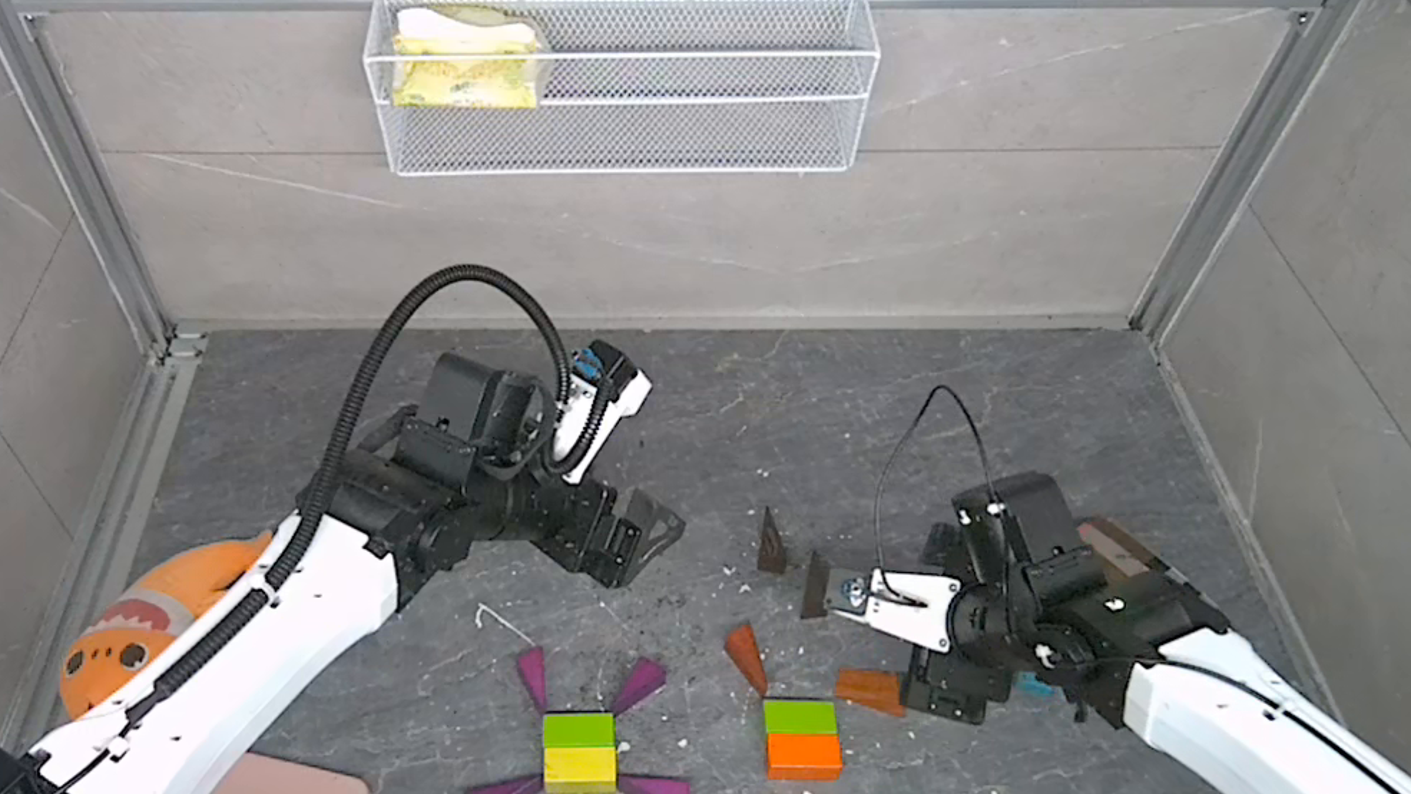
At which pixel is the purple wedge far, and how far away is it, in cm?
(646, 677), 93.2 cm
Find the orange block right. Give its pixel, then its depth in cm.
(811, 758), 87.7 cm
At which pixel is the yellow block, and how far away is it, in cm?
(565, 771), 86.4 cm
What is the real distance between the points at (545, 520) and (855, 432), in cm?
54.8
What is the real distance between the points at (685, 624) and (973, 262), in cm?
55.1
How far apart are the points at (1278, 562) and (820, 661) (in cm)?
51.7
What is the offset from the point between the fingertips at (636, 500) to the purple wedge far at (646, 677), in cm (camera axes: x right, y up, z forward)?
1.4, -16.9, 14.0
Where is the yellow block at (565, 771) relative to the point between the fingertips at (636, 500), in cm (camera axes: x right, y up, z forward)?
-5.7, -23.0, 7.3
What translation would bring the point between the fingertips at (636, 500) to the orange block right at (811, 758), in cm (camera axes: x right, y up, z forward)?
15.0, -22.3, 8.5
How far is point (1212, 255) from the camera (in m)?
1.162
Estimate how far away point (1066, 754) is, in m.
0.909
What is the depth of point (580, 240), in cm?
117.9
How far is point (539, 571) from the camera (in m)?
1.022
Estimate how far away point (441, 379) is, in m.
0.611
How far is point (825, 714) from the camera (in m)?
0.900
